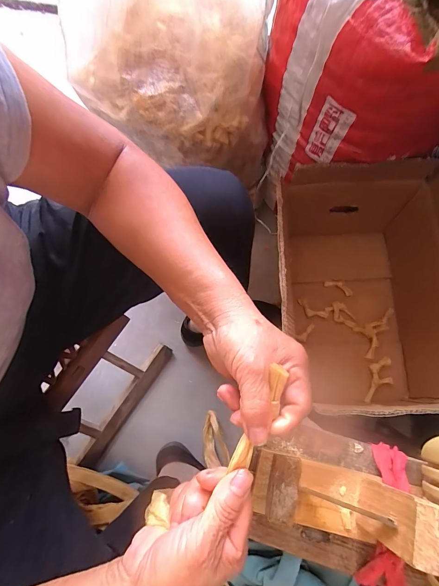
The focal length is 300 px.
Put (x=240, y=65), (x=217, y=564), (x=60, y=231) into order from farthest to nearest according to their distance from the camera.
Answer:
(x=240, y=65) > (x=60, y=231) > (x=217, y=564)

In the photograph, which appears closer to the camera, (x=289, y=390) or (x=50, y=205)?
(x=289, y=390)

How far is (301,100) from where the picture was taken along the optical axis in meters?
0.51

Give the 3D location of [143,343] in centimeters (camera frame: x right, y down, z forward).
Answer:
(-18.0, 12.8, 75.0)

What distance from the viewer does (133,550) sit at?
0.22 metres

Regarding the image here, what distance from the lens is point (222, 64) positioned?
510mm

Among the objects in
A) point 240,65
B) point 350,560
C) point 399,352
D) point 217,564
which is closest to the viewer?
point 217,564

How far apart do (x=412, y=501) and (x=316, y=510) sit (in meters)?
0.11

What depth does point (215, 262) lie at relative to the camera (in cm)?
27.9

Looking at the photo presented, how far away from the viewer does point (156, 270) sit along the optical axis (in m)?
0.29

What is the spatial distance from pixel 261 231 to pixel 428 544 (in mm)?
699

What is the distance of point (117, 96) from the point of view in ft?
1.71

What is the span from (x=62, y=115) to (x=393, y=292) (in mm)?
736

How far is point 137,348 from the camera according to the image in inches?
29.43

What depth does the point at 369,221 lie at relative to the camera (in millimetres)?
729

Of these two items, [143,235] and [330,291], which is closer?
[143,235]

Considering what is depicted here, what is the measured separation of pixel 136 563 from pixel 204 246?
256mm

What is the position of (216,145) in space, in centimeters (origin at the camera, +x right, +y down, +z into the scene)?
(-0.2, -25.8, 56.1)

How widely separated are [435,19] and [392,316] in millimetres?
538

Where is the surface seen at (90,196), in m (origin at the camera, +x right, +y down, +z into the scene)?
(-0.112, -0.084, 0.286)

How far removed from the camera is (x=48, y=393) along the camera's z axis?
44.9cm

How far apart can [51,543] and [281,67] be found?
708mm
